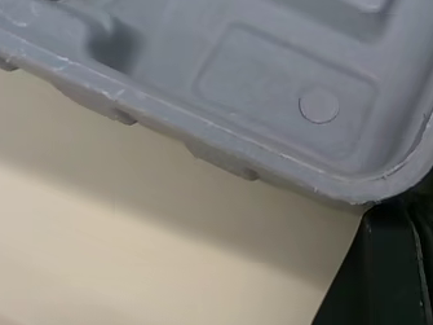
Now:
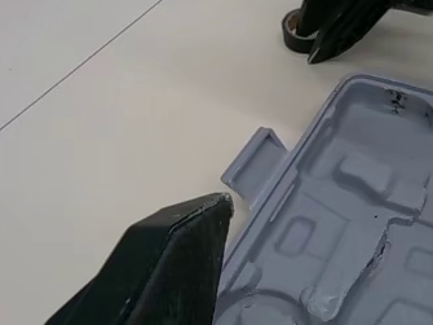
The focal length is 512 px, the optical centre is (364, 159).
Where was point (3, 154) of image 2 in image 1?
out of view
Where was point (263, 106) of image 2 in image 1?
out of view
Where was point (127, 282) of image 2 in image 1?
on the gripper
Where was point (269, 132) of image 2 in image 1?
out of view
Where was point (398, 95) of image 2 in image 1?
out of view
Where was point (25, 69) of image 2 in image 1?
out of view
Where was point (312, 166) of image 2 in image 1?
out of view
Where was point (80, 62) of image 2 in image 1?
out of view
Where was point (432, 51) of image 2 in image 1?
out of view
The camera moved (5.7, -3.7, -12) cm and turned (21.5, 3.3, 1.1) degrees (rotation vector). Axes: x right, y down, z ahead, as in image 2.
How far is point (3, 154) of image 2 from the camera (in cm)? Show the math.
Same point in image 1: out of view, so can't triangulate
Depth ≈ 28.8 cm
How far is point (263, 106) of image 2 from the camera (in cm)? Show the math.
Same point in image 1: out of view, so can't triangulate
Depth ≈ 31.8 cm
